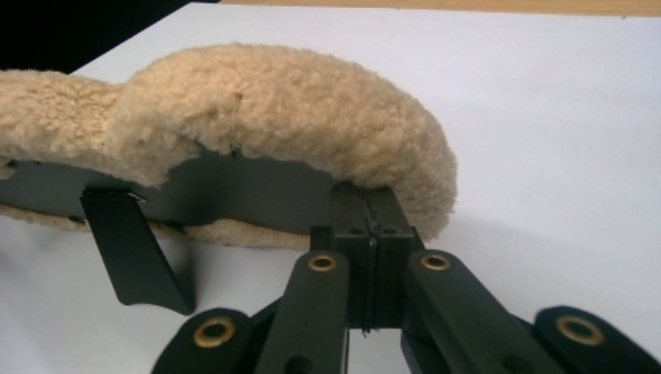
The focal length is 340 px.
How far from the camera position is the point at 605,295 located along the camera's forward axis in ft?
0.471

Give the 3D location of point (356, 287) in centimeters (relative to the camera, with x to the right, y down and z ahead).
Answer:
(0.6, 2.3, 7.9)

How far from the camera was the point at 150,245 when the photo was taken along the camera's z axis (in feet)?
0.545

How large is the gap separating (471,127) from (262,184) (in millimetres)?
161

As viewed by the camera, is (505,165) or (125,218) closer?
(125,218)

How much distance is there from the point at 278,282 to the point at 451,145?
13.8 cm

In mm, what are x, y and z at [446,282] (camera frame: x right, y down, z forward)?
(22, 18, 64)

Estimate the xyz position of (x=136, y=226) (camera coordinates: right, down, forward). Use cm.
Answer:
(-9.4, 1.9, 16.4)

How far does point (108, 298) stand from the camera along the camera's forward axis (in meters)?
0.199

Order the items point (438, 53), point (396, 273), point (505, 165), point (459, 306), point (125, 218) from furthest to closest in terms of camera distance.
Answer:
point (438, 53), point (505, 165), point (125, 218), point (396, 273), point (459, 306)

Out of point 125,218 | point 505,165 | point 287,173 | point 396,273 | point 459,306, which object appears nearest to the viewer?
point 459,306

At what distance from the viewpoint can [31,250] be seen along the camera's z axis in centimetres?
24.3

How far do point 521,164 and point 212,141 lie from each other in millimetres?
182

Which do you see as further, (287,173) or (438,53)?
(438,53)

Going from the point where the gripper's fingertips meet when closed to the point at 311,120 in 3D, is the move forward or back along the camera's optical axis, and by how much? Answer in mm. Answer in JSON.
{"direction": "back", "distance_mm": 30}

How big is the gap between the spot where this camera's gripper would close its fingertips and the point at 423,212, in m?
0.024

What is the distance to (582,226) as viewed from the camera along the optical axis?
16.6 cm

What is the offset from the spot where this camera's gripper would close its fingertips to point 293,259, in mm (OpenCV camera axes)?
(-29, 31, 75)

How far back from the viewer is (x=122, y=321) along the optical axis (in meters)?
0.186

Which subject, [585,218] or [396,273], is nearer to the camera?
[396,273]

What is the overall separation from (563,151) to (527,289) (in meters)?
0.095

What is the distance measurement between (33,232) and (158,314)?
0.153 meters

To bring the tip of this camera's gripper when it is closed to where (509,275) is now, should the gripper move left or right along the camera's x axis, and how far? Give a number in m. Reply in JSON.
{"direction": "right", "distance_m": 0.075}

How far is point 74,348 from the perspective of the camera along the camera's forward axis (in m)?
0.182

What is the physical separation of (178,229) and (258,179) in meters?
0.103

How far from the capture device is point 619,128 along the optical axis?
0.660 ft

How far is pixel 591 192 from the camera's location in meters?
0.177
